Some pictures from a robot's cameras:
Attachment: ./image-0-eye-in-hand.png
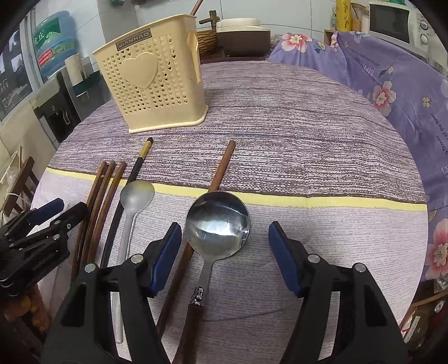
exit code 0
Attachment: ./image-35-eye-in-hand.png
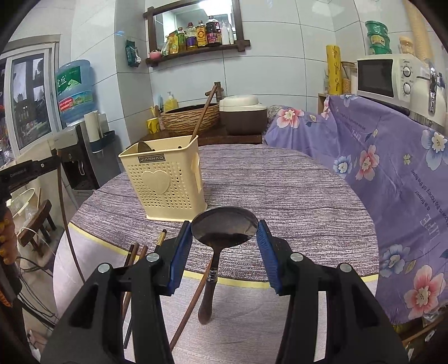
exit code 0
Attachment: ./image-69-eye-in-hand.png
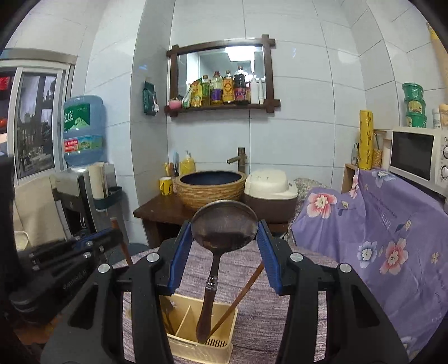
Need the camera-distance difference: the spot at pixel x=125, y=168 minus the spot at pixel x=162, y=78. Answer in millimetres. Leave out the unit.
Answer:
-158
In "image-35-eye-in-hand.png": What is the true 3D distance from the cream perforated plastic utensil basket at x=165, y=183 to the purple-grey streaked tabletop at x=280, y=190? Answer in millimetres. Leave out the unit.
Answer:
253
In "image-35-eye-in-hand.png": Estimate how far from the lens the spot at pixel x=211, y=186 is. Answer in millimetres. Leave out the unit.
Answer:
434
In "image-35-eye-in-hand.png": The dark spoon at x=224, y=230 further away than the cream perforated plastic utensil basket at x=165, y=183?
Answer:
nope
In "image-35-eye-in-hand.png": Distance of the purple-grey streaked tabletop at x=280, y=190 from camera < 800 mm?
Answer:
yep
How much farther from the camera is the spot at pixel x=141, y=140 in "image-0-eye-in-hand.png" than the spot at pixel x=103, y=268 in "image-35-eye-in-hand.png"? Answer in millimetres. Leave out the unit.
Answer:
166
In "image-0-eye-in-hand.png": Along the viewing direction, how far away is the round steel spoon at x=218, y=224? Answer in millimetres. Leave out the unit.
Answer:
108
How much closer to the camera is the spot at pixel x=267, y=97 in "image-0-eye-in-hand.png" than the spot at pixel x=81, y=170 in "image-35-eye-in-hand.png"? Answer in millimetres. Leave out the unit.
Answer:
521
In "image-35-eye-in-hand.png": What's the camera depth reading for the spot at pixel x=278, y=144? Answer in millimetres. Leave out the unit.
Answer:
771
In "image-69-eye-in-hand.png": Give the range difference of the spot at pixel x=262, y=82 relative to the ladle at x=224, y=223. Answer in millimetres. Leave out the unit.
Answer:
862
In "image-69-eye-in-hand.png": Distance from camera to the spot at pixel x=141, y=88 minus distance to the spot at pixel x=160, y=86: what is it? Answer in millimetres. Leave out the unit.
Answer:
-193
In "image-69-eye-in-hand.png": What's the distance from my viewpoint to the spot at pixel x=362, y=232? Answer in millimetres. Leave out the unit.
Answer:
624
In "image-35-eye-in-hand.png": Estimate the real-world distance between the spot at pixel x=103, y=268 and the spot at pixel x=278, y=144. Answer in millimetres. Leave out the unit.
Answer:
804
